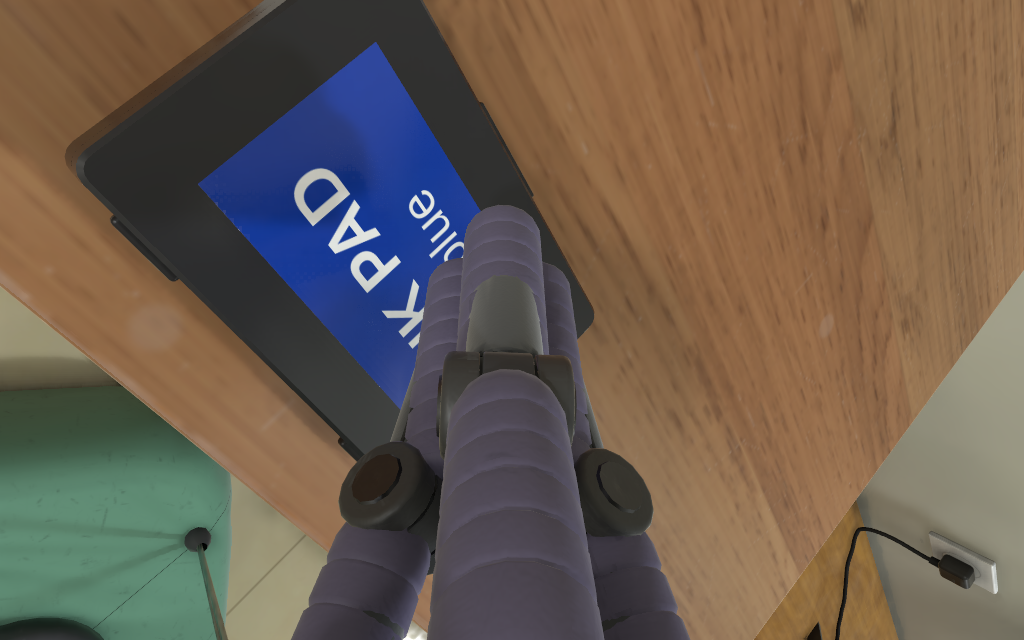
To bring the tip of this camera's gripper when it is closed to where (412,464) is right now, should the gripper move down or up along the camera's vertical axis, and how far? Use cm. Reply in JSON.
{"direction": "down", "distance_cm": 2.3}

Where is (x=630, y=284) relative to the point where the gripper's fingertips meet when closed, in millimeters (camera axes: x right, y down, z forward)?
(40, -8, 100)

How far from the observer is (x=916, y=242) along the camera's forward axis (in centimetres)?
34.0

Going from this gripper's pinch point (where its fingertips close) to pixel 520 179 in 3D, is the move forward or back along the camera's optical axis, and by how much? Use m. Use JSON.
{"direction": "forward", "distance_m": 0.041}

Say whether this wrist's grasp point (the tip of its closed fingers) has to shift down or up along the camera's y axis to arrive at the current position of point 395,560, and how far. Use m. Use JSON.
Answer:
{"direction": "down", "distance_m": 0.035}

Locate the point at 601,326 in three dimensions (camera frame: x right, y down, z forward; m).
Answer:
(0.028, 0.002, 0.229)

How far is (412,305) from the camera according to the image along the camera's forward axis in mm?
164

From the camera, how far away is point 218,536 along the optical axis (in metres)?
0.84

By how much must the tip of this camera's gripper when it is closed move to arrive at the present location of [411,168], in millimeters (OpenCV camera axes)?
(-19, -29, 23)

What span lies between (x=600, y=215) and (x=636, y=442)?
0.288 ft

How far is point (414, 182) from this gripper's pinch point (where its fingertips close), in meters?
0.04

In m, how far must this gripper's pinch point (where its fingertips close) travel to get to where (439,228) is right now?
0.04

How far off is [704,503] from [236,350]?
0.21 meters

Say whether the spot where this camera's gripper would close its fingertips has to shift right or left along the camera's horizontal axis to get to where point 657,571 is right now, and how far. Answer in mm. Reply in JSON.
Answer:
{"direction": "right", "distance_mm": 22}

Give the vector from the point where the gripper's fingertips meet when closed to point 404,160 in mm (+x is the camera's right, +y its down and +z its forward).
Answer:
(-21, -30, 21)

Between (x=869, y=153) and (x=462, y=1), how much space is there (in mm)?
201

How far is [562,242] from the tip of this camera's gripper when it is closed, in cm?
8.2

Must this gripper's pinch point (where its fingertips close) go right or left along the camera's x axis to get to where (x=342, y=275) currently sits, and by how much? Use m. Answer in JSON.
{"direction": "left", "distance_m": 0.034}

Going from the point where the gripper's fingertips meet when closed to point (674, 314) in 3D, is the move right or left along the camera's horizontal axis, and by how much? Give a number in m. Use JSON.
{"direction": "right", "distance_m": 0.058}

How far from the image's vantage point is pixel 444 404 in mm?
84
